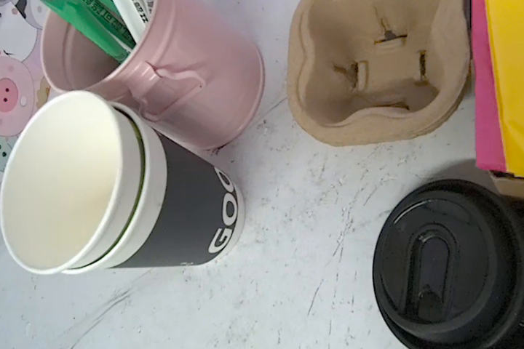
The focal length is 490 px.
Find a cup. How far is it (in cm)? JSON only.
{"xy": [85, 206], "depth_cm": 29.3}
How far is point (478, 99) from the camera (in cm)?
23.6
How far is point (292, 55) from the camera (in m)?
0.297
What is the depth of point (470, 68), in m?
0.252
